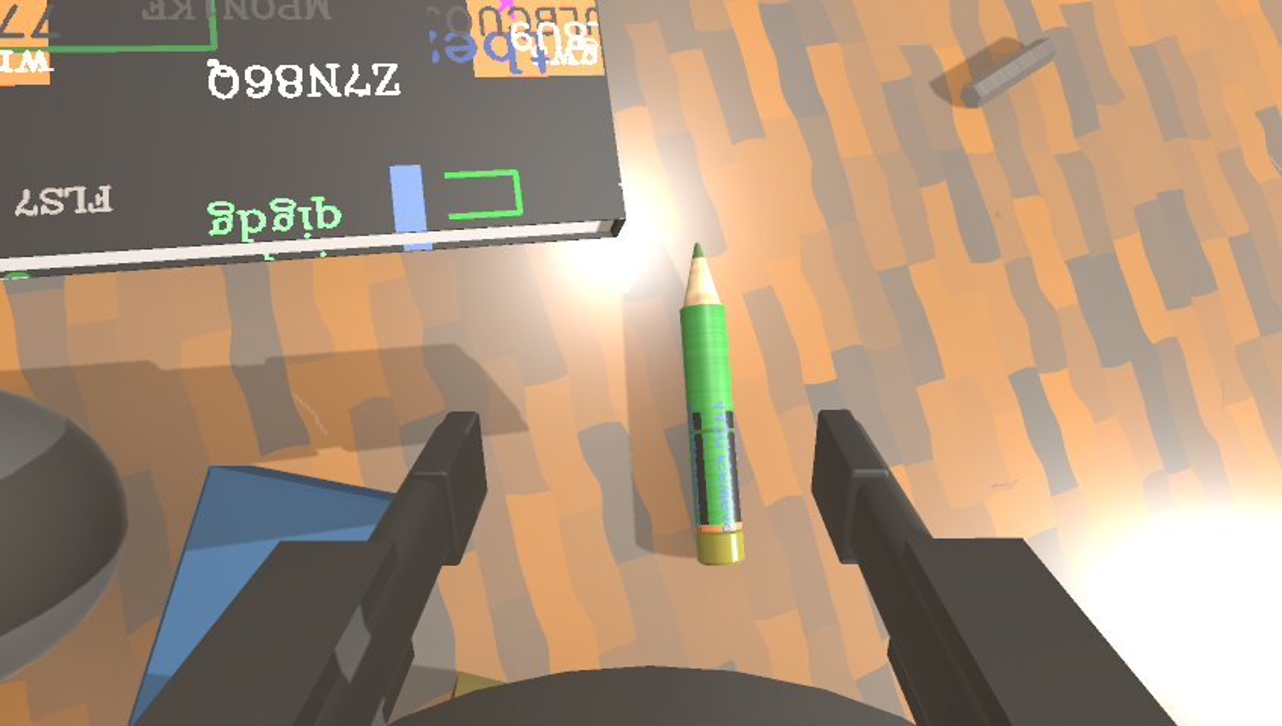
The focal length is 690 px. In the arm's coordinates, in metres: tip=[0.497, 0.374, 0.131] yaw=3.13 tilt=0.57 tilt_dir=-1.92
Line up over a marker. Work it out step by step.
Marker: pixel (711, 421)
Spot straight below the gripper: (620, 454)
Offset right in the picture ≈ 0.025 m
Offset up in the picture ≈ 0.010 m
Picture right, in the arm's axes = (cos(yaw), sin(yaw)) = (cos(3.13), sin(3.13)) = (-1.000, 0.012)
Picture up, in the arm's axes = (-sin(yaw), cos(yaw)) = (-0.012, -1.000)
Move = offset right × picture right + offset up × picture up = 0.025 × (-1.000, 0.012) + 0.010 × (-0.012, -1.000) = (-0.025, -0.010) m
Target = tip + move = (0.497, 0.374) + (-0.025, -0.010) = (0.472, 0.364) m
Length of the move = √((-0.025)² + (-0.010)²) = 0.027 m
Lined up before the move (within 0.02 m)? 0.027 ≥ 0.02, so no
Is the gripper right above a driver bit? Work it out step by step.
Driver bit: pixel (1009, 73)
Spot straight below the gripper: (620, 454)
Offset right in the picture ≈ 0.141 m
Offset up in the picture ≈ 0.137 m
Picture right, in the arm's axes = (cos(yaw), sin(yaw)) = (cos(3.13), sin(3.13)) = (-1.000, 0.012)
Picture up, in the arm's axes = (-sin(yaw), cos(yaw)) = (-0.012, -1.000)
Move = offset right × picture right + offset up × picture up = 0.141 × (-1.000, 0.012) + 0.137 × (-0.012, -1.000) = (-0.143, -0.135) m
Target = tip + move = (0.497, 0.374) + (-0.143, -0.135) = (0.354, 0.239) m
Length of the move = √((-0.143)² + (-0.135)²) = 0.197 m
Lined up (within 0.02 m)? 0.197 ≥ 0.02, so no
